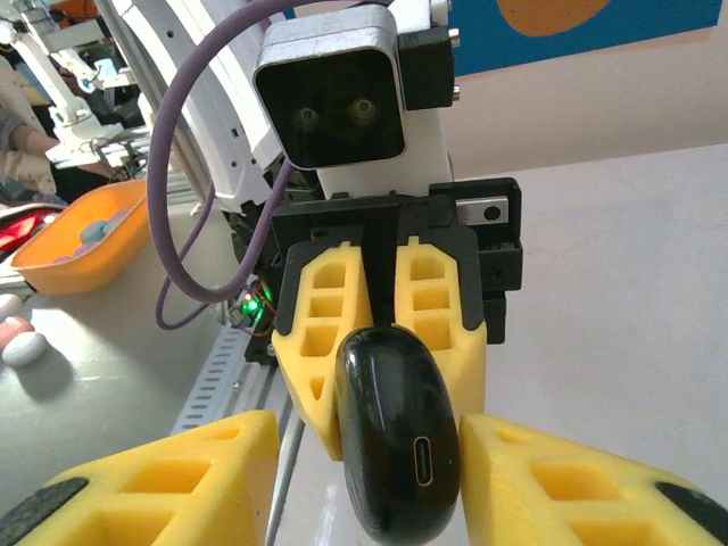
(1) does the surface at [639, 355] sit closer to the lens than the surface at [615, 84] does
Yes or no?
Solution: Yes.
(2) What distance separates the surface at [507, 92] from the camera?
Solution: 25.4 inches, roughly.
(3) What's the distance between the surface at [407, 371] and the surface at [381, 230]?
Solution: Estimated: 3.5 inches.
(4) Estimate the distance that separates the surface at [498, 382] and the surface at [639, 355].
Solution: It's about 4.7 inches.
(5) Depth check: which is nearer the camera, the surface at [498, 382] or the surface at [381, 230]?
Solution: Should be the surface at [381, 230].
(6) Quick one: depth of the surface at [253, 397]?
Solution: Looks like 17.1 inches.
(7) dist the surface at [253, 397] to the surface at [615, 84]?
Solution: Approximately 24.8 inches.
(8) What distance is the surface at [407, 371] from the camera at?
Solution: Roughly 3.4 inches.
